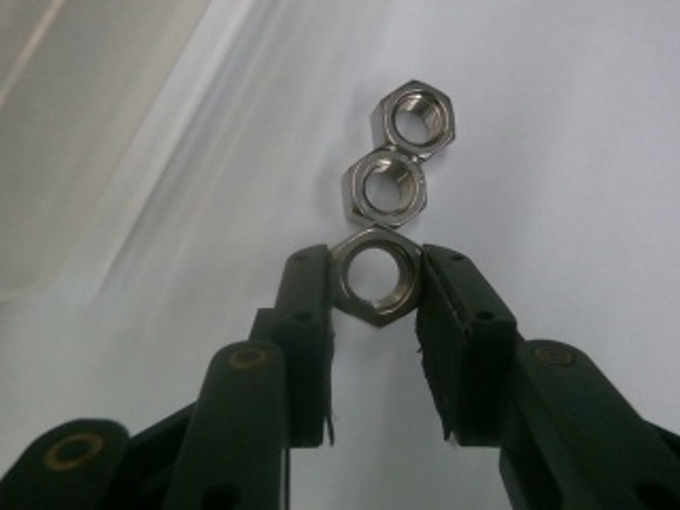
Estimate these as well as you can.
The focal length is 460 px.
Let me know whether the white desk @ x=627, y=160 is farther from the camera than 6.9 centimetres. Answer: Yes.
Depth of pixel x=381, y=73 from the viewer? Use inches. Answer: Roughly 5.4 inches from the viewpoint.
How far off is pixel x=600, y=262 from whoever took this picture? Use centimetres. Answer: Roughly 14.8 centimetres.
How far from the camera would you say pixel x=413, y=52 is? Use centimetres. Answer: About 13.9 centimetres.
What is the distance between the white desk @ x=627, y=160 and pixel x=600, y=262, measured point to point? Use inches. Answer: Around 1.4 inches, point to point.
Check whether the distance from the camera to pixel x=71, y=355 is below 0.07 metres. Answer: No.
